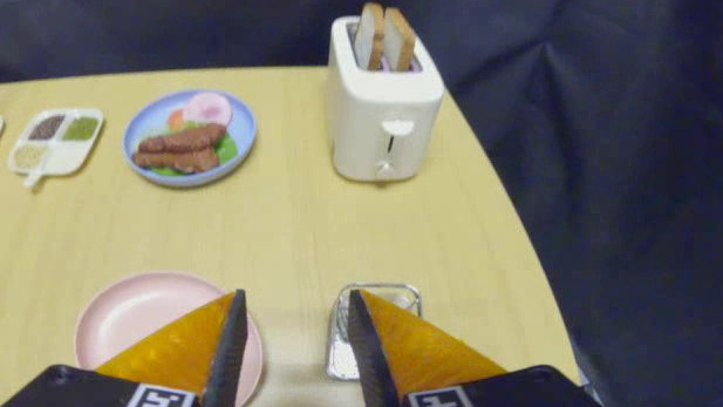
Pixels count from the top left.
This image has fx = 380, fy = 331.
Prompt: i need the depth for the white divided dish at [56, 142]
Response: 44 centimetres

Prompt: Looking at this photo, what's the depth of the pink plate at [136, 317]?
Response: 34 centimetres

Prompt: Work out how far point [308, 81] is from the camera's viewpoint.
Response: 67 centimetres

